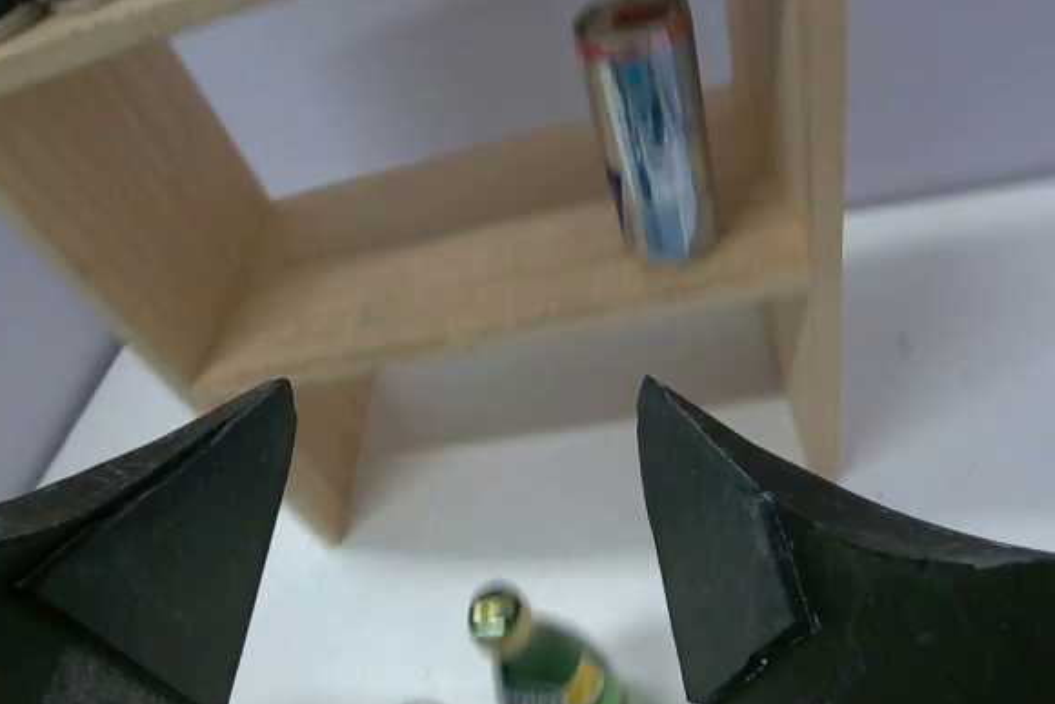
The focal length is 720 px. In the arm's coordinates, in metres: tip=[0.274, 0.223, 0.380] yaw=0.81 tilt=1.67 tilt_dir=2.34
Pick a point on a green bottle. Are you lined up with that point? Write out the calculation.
Green bottle: at (564, 699)
Spot straight below the gripper: below the picture
Error right in the picture ≈ -0.047 m
Error up in the picture ≈ 0.023 m
Picture right, in the arm's axes = (cos(yaw), sin(yaw)) = (cos(0.81), sin(0.81)) = (0.689, 0.724)
Picture up, in the arm's axes = (-sin(yaw), cos(yaw)) = (-0.724, 0.689)
Move = error right × picture right + error up × picture up = -0.047 × (0.689, 0.724) + 0.023 × (-0.724, 0.689) = (-0.049, -0.018) m
New position = tip + move = (0.274, 0.223) + (-0.049, -0.018) = (0.225, 0.205) m
Length of the move = √((-0.049)² + (-0.018)²) = 0.052 m
Lined up (within 0.02 m)? 0.052 ≥ 0.02, so no
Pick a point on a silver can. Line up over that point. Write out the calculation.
Silver can: at (637, 35)
Spot straight below the gripper: below the picture
Error right in the picture ≈ 0.061 m
Error up in the picture ≈ 0.210 m
Picture right, in the arm's axes = (cos(yaw), sin(yaw)) = (cos(0.81), sin(0.81)) = (0.689, 0.724)
Picture up, in the arm's axes = (-sin(yaw), cos(yaw)) = (-0.724, 0.689)
Move = error right × picture right + error up × picture up = 0.061 × (0.689, 0.724) + 0.210 × (-0.724, 0.689) = (-0.110, 0.189) m
New position = tip + move = (0.274, 0.223) + (-0.110, 0.189) = (0.164, 0.412) m
Length of the move = √((-0.110)² + 0.189²) = 0.219 m
Lined up already (within 0.02 m)? 0.219 ≥ 0.02, so no
